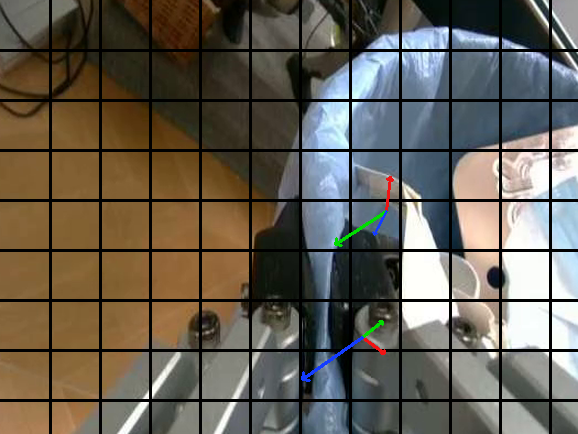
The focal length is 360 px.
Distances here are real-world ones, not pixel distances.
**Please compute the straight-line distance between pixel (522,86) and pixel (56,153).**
0.877 meters

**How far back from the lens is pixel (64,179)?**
0.765 meters

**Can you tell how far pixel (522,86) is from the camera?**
0.166 meters

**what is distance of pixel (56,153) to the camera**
0.775 meters

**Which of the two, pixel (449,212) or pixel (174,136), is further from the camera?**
pixel (174,136)

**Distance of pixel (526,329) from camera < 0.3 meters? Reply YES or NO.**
YES

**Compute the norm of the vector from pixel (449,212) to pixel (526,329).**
0.053 meters

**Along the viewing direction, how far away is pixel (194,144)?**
1.038 meters

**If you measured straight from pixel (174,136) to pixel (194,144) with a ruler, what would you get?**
0.061 meters

